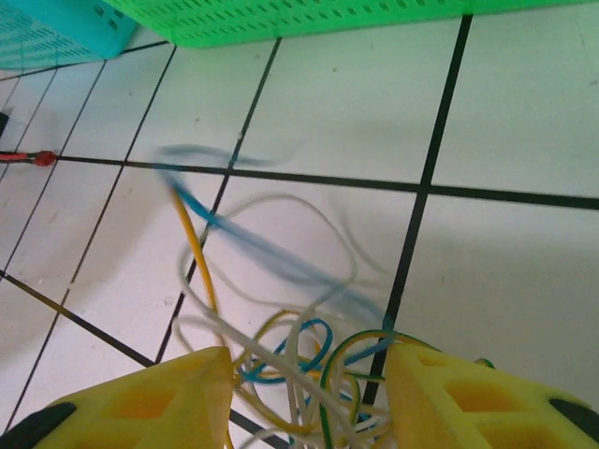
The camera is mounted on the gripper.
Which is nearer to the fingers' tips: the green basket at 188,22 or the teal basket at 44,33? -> The green basket.
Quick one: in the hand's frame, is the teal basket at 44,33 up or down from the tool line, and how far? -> Up 8.1 cm.
